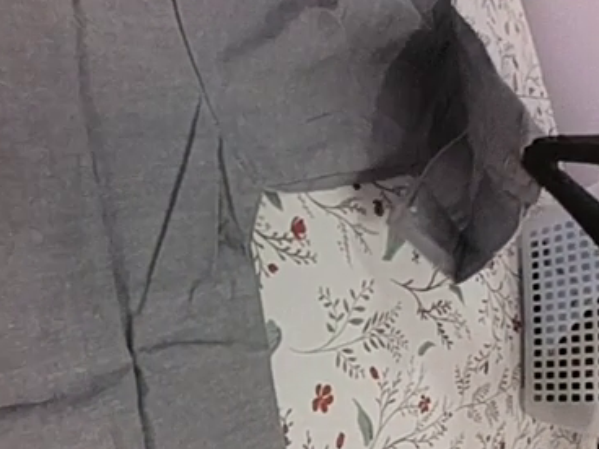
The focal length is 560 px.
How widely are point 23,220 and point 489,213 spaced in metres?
0.232

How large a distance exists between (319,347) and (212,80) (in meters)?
0.152

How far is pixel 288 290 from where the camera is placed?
0.943 feet

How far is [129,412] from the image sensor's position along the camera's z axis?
20.6 centimetres

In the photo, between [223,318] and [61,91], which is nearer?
[61,91]

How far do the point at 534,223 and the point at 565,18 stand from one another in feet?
1.341

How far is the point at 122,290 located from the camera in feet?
0.703

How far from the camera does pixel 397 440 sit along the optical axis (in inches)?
13.09

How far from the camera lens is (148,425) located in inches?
8.31

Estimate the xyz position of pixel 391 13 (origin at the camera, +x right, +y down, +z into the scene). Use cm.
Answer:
(6.3, -14.5, 36.1)

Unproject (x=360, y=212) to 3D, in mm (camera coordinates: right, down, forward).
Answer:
(38, -8, 341)

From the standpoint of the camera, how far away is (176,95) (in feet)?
0.830

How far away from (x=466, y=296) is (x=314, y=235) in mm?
177

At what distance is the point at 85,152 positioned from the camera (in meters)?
0.213

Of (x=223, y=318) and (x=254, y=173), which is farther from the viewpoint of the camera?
(x=254, y=173)

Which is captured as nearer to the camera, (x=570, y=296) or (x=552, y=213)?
(x=570, y=296)

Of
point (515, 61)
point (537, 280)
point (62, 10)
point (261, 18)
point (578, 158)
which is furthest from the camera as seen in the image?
point (515, 61)

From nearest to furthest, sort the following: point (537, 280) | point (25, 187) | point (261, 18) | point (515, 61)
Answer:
point (25, 187) < point (261, 18) < point (537, 280) < point (515, 61)

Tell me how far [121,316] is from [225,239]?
0.066 m

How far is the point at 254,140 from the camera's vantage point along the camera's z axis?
0.929 feet

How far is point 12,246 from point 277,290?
0.450 feet

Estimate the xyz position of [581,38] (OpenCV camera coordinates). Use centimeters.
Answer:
(40.8, -27.6, 70.7)

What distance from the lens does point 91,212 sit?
211 millimetres
